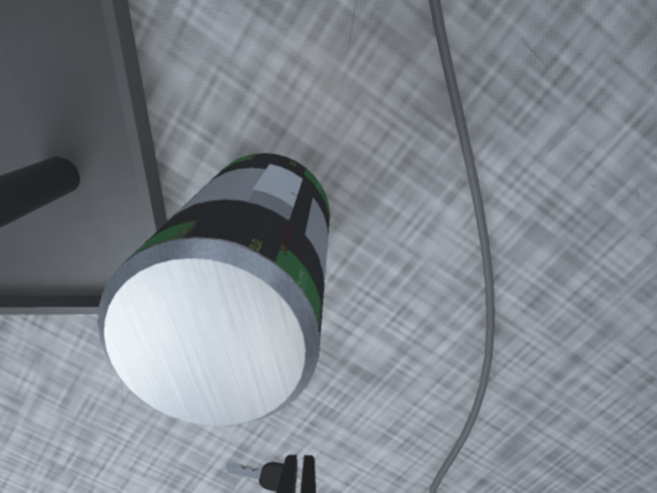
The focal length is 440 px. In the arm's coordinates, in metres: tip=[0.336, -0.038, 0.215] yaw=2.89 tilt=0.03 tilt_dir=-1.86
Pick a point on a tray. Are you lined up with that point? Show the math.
Tray: at (83, 130)
Going straight down, the gripper lands at: (322, 246)
Offset right in the picture: about -0.120 m
Offset up in the picture: about 0.064 m
Picture right, in the arm's axes = (cos(yaw), sin(yaw)) = (cos(2.89), sin(2.89)) = (-0.969, 0.249)
Picture up, in the arm's axes = (-sin(yaw), cos(yaw)) = (-0.249, -0.969)
Move = offset right * picture right + offset up * picture up = -0.120 * (-0.969, 0.249) + 0.064 * (-0.249, -0.969) = (0.100, -0.092) m
New position = tip + move = (0.336, -0.038) + (0.100, -0.092) = (0.436, -0.130) m
Distance to move = sqrt(0.100^2 + (-0.092)^2) = 0.136 m
Lined up (within 0.02 m)? 0.136 >= 0.02, so no
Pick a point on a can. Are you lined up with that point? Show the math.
Can: at (225, 297)
Going straight down, the gripper lands at: (322, 246)
Offset right in the picture: about -0.021 m
Offset up in the picture: about 0.038 m (measured parallel to the ground, though from here the point appears below the landing spot)
Picture right, in the arm's axes = (cos(yaw), sin(yaw)) = (cos(2.89), sin(2.89)) = (-0.969, 0.249)
Picture up, in the arm's axes = (-sin(yaw), cos(yaw)) = (-0.249, -0.969)
Move = offset right * picture right + offset up * picture up = -0.021 * (-0.969, 0.249) + 0.038 * (-0.249, -0.969) = (0.011, -0.042) m
New position = tip + move = (0.336, -0.038) + (0.011, -0.042) = (0.347, -0.080) m
Distance to move = sqrt(0.011^2 + (-0.042)^2) = 0.043 m
Lined up (within 0.02 m)? 0.043 >= 0.02, so no
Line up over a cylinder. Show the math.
Cylinder: at (35, 187)
Going straight down, the gripper lands at: (322, 246)
Offset right in the picture: about -0.127 m
Offset up in the picture: about 0.045 m
Picture right, in the arm's axes = (cos(yaw), sin(yaw)) = (cos(2.89), sin(2.89)) = (-0.969, 0.249)
Picture up, in the arm's axes = (-sin(yaw), cos(yaw)) = (-0.249, -0.969)
Move = offset right * picture right + offset up * picture up = -0.127 * (-0.969, 0.249) + 0.045 * (-0.249, -0.969) = (0.112, -0.075) m
New position = tip + move = (0.336, -0.038) + (0.112, -0.075) = (0.448, -0.113) m
Distance to move = sqrt(0.112^2 + (-0.075)^2) = 0.135 m
Lined up already (within 0.02 m)? 0.135 >= 0.02, so no
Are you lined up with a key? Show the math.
Key: at (262, 475)
Going straight down, the gripper lands at: (322, 246)
Offset right in the picture: about -0.044 m
Offset up in the picture: about -0.175 m
Picture right, in the arm's axes = (cos(yaw), sin(yaw)) = (cos(2.89), sin(2.89)) = (-0.969, 0.249)
Picture up, in the arm's axes = (-sin(yaw), cos(yaw)) = (-0.249, -0.969)
Move = offset right * picture right + offset up * picture up = -0.044 * (-0.969, 0.249) + (-0.175) * (-0.249, -0.969) = (0.086, 0.159) m
New position = tip + move = (0.336, -0.038) + (0.086, 0.159) = (0.422, 0.121) m
Distance to move = sqrt(0.086^2 + 0.159^2) = 0.181 m
Lined up (within 0.02 m)? 0.181 >= 0.02, so no
